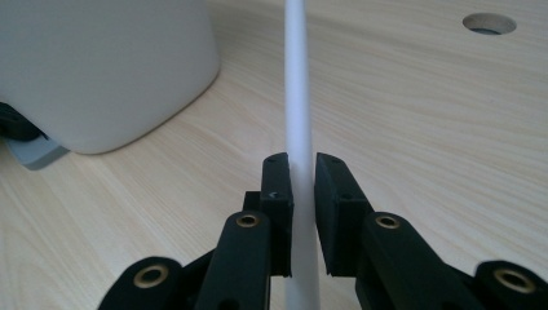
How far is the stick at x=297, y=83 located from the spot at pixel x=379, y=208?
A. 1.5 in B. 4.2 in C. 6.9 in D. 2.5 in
B
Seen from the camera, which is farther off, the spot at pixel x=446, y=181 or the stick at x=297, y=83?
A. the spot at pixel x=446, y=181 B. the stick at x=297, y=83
A
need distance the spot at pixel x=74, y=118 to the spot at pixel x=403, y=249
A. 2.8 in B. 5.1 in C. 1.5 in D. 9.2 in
D
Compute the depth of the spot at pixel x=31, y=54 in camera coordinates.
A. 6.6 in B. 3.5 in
A
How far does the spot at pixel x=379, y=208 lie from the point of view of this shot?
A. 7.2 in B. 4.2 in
A
